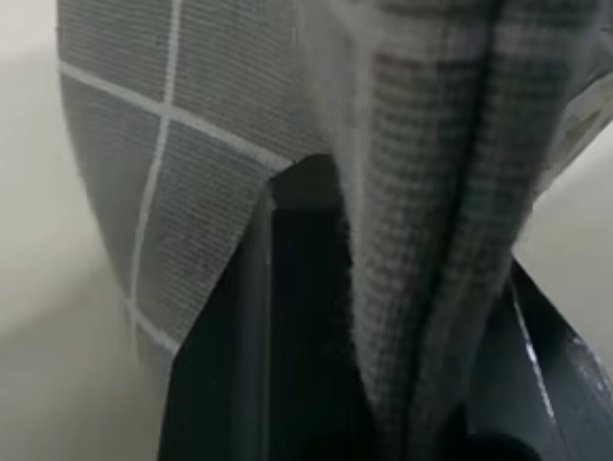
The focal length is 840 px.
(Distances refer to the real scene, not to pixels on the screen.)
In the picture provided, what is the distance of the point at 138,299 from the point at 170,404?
64 millimetres

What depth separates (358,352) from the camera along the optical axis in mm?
65

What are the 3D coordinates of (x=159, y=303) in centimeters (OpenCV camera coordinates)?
(-2.1, 1.0, 11.9)

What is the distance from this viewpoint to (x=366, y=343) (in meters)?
0.064

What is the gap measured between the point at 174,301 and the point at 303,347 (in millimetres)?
55

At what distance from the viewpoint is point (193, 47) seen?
0.103 meters

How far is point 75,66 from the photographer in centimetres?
11.9

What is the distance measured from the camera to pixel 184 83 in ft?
0.344

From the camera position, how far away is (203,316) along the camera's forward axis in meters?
0.070

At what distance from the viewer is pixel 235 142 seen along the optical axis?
10.1 cm

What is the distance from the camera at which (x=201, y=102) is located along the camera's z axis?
104 millimetres

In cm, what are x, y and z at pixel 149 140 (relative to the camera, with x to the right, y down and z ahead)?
(-2.1, -1.2, 11.0)

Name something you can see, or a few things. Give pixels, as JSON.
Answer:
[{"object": "grey plaid pouch", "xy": [381, 1]}]

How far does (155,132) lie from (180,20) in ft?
0.050
